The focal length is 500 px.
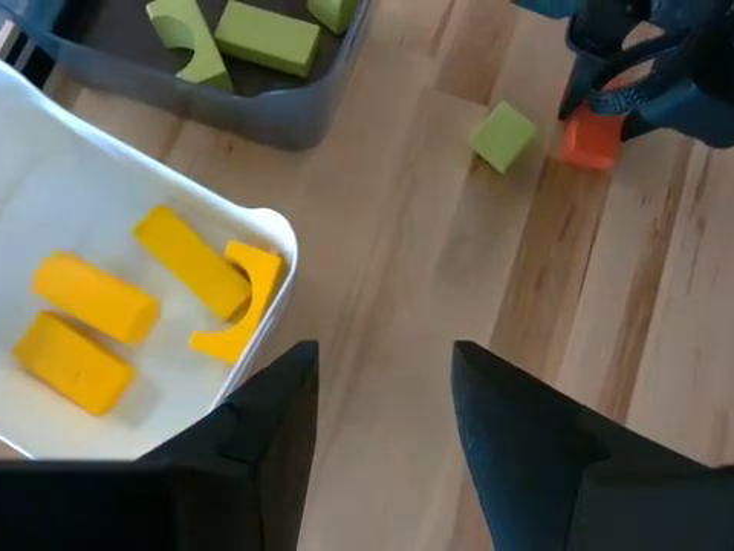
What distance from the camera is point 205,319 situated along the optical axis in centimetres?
28.7

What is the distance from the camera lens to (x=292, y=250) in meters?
0.217

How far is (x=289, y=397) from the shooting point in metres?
0.076

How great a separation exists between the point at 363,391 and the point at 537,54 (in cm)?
25.1

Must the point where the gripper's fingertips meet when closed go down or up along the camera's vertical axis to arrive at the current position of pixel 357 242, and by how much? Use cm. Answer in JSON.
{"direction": "up", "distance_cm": 4.0}

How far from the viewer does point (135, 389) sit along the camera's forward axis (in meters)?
0.277

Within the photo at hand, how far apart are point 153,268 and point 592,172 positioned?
0.281m

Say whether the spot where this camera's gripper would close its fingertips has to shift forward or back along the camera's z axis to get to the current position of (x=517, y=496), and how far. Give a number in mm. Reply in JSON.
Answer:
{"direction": "back", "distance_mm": 33}

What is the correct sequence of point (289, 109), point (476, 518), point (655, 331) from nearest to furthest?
1. point (289, 109)
2. point (476, 518)
3. point (655, 331)

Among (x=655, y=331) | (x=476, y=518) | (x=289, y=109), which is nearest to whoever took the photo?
(x=289, y=109)

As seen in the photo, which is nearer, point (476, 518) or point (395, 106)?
point (476, 518)

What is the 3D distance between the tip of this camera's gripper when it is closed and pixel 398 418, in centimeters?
18.9

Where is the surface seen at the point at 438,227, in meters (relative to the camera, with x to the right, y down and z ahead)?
(0.044, -0.030, 0.310)

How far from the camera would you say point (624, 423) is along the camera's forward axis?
29.1cm

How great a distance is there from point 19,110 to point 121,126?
6.1 cm

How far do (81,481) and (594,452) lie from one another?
58 millimetres

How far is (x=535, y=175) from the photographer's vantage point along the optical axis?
32.0cm

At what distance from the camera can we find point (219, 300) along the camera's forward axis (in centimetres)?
27.5

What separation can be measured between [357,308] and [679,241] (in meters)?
0.207

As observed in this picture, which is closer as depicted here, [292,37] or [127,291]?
[127,291]

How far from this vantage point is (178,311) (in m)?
0.287

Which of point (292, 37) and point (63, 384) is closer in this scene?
point (63, 384)

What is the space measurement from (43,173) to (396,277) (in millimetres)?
228

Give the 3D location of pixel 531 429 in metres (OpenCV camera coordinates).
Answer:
(0.024, 0.022, 0.073)

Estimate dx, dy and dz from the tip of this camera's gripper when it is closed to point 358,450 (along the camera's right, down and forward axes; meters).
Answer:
(-0.011, 0.081, 0.174)

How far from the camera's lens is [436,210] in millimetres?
312

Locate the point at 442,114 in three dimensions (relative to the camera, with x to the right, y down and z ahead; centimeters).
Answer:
(4.9, -10.5, 32.5)
